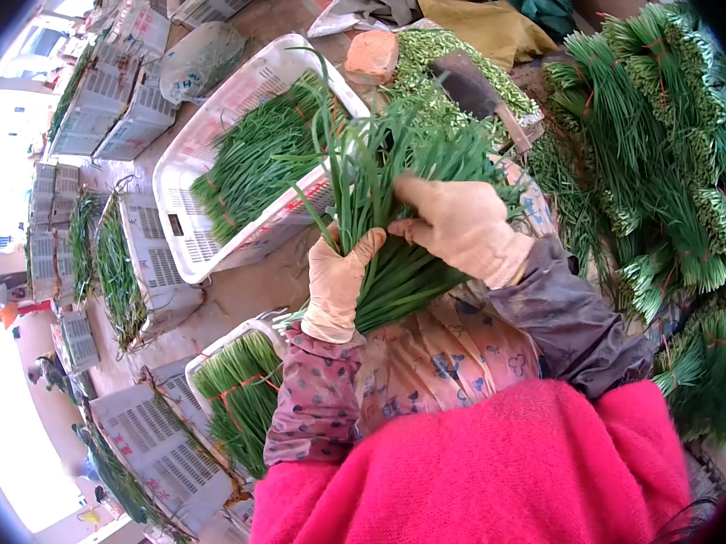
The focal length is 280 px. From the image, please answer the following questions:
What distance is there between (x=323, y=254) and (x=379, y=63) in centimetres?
52.2

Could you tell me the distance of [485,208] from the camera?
0.778ft

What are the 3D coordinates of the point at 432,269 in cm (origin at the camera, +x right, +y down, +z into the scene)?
(8.3, -0.3, 32.9)

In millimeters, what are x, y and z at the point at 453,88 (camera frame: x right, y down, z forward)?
(206, -419, 511)

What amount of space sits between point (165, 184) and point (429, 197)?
950mm

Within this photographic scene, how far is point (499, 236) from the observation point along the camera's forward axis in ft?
0.77

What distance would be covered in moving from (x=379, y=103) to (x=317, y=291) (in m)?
0.52

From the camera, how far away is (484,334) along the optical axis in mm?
316

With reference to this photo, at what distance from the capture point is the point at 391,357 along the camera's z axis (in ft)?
1.25

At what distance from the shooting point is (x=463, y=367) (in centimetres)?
28.7

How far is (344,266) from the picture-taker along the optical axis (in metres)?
0.29

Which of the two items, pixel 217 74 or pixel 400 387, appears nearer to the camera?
pixel 400 387

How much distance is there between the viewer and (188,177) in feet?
2.87

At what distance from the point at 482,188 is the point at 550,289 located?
117 mm

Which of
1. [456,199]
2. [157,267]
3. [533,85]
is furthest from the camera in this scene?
[157,267]

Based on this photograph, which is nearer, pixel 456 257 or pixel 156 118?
pixel 456 257

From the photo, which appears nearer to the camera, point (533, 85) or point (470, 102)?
point (470, 102)

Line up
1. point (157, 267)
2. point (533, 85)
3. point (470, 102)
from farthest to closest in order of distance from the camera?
point (157, 267) > point (533, 85) > point (470, 102)

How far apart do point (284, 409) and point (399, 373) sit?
15.5 cm

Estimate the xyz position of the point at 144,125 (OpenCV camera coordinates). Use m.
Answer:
(-1.233, -0.834, 1.034)

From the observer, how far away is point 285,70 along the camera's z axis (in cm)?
67.0

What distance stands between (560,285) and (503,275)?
0.06m

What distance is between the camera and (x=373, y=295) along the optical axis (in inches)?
13.77
